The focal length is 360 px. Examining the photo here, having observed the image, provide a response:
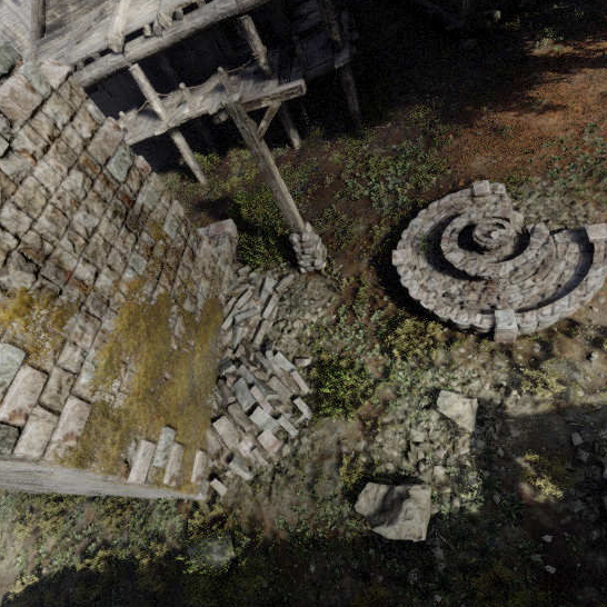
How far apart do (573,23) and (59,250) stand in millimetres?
15789

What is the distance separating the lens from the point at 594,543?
208 inches

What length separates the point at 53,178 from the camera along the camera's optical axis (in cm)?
567

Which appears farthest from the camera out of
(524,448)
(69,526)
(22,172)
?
(69,526)

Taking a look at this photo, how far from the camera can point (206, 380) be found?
28.3 ft

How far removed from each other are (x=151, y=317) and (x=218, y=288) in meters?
2.77

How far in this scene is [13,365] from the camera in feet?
15.2

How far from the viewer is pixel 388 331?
808 centimetres

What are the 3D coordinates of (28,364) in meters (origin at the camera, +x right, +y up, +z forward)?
(-3.81, -0.84, 4.87)

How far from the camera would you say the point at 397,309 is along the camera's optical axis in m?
8.57

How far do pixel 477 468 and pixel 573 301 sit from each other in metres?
3.54

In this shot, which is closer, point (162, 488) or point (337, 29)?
point (162, 488)

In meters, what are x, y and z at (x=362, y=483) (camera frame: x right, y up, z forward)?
(1.15, -3.49, 6.90)

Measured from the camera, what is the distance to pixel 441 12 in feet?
45.1

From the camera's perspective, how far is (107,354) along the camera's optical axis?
6.09 m

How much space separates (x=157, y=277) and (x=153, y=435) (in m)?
3.21

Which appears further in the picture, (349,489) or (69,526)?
(69,526)

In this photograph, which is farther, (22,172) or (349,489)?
(349,489)

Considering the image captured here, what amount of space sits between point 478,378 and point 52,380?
7.41m

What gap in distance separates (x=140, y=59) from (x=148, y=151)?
17.0 ft

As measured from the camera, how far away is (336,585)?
621cm

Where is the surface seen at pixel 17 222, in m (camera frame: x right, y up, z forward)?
(-4.09, 1.15, 5.03)

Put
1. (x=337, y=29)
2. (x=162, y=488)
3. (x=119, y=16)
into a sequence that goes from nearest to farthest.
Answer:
1. (x=162, y=488)
2. (x=337, y=29)
3. (x=119, y=16)
